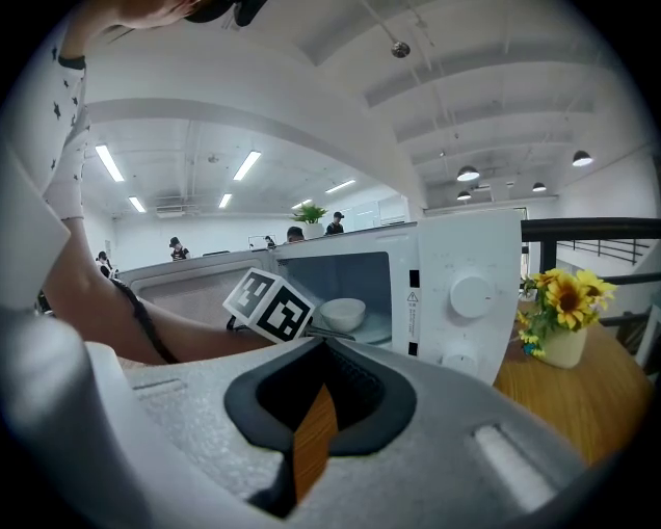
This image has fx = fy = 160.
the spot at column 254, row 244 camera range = 540.7 cm.
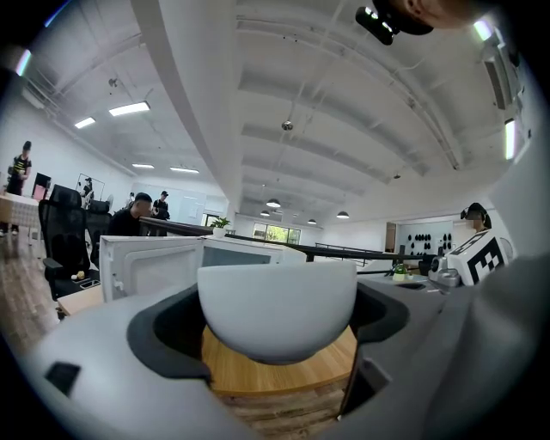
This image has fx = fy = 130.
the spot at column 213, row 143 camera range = 177.0 cm.
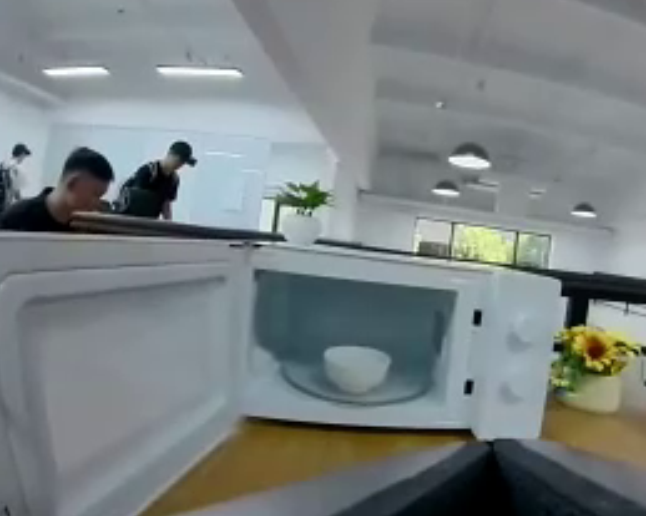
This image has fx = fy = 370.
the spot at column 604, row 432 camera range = 46.0 cm.
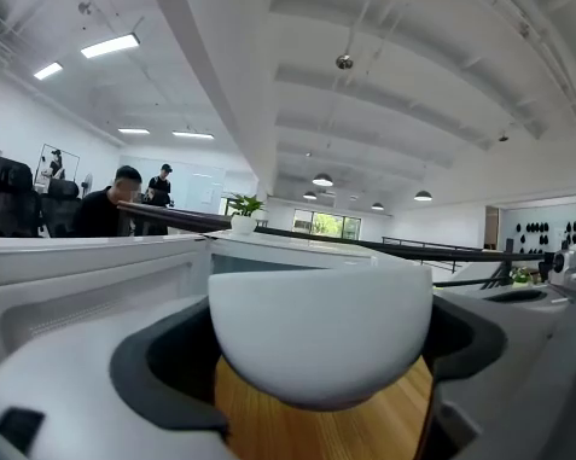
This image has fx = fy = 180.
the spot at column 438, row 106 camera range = 230.6 cm.
